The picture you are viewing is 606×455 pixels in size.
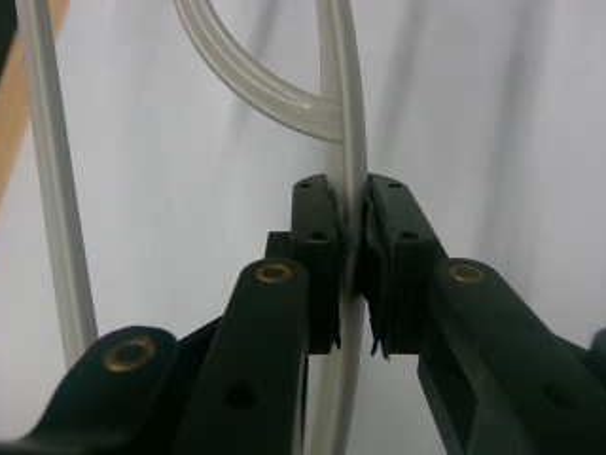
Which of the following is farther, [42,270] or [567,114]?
[42,270]

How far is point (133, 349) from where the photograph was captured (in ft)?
0.206

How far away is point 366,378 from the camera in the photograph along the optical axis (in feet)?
0.548

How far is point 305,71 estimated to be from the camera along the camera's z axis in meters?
0.210

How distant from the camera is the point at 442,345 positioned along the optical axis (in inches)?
2.98

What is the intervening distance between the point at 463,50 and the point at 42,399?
29.7 centimetres

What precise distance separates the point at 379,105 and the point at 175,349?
15.6 cm

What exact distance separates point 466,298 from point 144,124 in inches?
9.32

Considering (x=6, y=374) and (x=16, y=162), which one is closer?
(x=6, y=374)

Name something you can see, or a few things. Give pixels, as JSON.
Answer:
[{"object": "hanger", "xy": [343, 143]}]

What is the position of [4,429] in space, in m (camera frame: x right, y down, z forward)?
(-0.183, 0.124, 0.259)

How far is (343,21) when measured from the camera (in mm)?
103

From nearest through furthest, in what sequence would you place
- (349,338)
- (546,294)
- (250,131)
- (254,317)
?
(254,317) < (349,338) < (546,294) < (250,131)

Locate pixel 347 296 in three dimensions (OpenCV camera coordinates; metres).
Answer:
(0.011, 0.017, 0.101)

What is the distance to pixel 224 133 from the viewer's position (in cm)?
22.6

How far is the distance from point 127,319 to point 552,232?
211mm

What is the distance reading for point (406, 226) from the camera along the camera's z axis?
0.086 metres

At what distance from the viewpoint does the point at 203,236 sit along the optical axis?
0.717 feet
